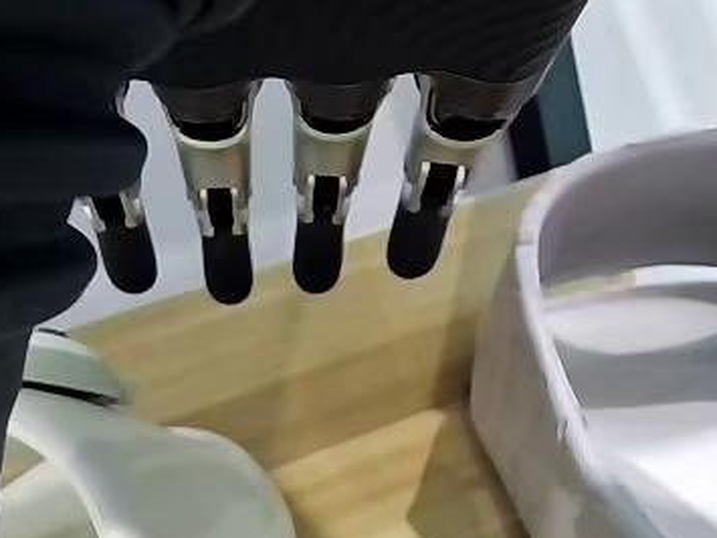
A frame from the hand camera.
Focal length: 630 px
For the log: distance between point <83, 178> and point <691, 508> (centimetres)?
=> About 12.0 cm
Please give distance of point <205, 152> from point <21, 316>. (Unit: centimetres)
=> About 8.5 cm
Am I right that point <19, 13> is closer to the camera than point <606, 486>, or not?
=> Yes
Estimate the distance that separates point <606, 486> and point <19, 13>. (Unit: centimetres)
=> About 9.1 cm
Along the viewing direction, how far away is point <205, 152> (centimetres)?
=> About 13.5 cm
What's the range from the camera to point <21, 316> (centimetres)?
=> About 5.5 cm
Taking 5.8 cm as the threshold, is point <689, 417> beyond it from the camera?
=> Yes
